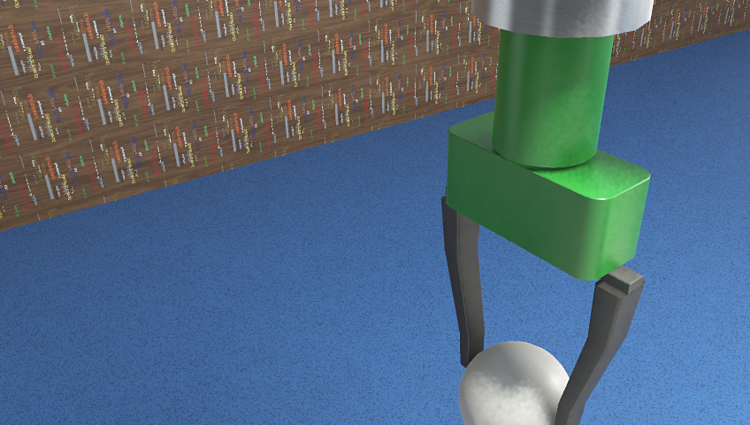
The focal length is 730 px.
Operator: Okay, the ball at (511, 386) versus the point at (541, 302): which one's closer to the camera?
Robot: The ball at (511, 386).
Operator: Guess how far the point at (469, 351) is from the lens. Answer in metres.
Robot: 0.44m.
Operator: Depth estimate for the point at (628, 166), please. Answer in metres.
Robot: 0.33m.
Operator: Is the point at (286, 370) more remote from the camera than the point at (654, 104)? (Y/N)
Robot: N.
